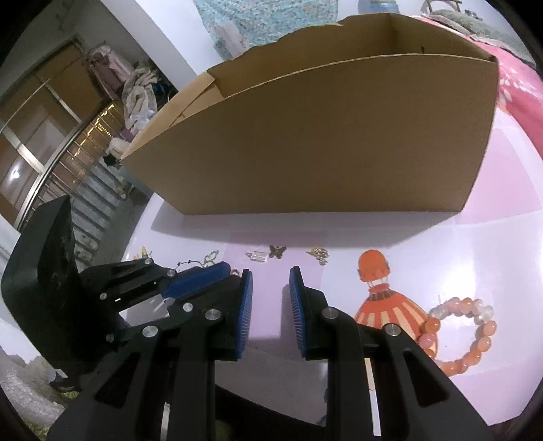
<question>Which has the larger distance to the camera, the surface at <278, 304> or the surface at <347, 97>?</question>
<answer>the surface at <278, 304></answer>
<question>Camera distance of the surface at <303, 169> in meters?</question>
<answer>approx. 0.122 m</answer>
<question>Is the surface at <278, 228> farther from the camera than the surface at <255, 307>? (Y/N)</question>
<answer>Y</answer>
<question>Which of the surface at <288, 312> and the surface at <221, 332> is at the front, depth-wise?</question>
<answer>the surface at <221, 332></answer>
<question>Measure how far the surface at <347, 97> and the surface at <303, 169> are from each other. (in meters)</question>
<answer>approx. 0.056 m</answer>
<question>what's the real distance the surface at <288, 312> to the surface at <278, 304>
(in meters)</question>
<answer>approx. 0.010 m</answer>
